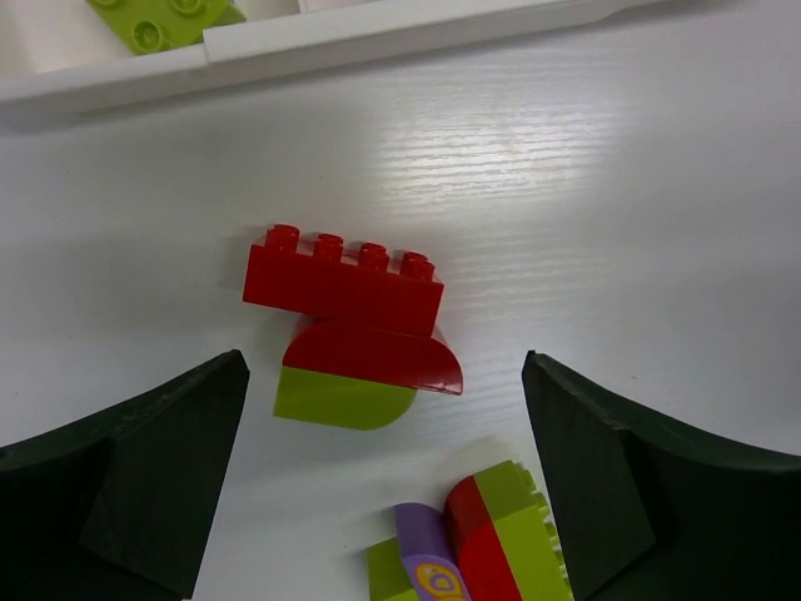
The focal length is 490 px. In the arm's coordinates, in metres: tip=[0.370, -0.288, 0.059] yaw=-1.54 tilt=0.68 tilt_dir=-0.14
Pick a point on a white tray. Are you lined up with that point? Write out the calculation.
White tray: pixel (298, 38)
Spot straight below the gripper: (378, 346)
Gap right in the image: about -0.020 m
Gap up in the image: about 0.085 m
Image right, in the arm's axes = (cos(yaw), sin(yaw)) = (cos(-1.54), sin(-1.54)) = (0.031, -1.000)
Image up, in the arm's axes = (-sin(yaw), cos(yaw)) = (1.000, 0.031)
Move = gap right * image right + gap up * image up = -0.020 * (0.031, -1.000) + 0.085 * (1.000, 0.031) = (0.084, 0.023) m
New position = tip + move = (0.370, -0.288) + (0.084, 0.023) = (0.454, -0.265) m
Length of the move = sqrt(0.084^2 + 0.023^2) = 0.087 m
Lined up (within 0.02 m)? 0.087 >= 0.02, so no
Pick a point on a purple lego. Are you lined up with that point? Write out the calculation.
Purple lego: pixel (427, 554)
Spot straight below the gripper: (378, 346)
Gap right in the image: about 0.018 m
Gap up in the image: about -0.088 m
Image right, in the arm's axes = (cos(yaw), sin(yaw)) = (cos(-1.54), sin(-1.54)) = (0.031, -1.000)
Image up, in the arm's axes = (-sin(yaw), cos(yaw)) = (1.000, 0.031)
Move = gap right * image right + gap up * image up = 0.018 * (0.031, -1.000) + (-0.088) * (1.000, 0.031) = (-0.087, -0.021) m
New position = tip + move = (0.370, -0.288) + (-0.087, -0.021) = (0.283, -0.309) m
Length of the move = sqrt((-0.087)^2 + (-0.021)^2) = 0.089 m
Lined up (within 0.02 m)? 0.089 >= 0.02, so no
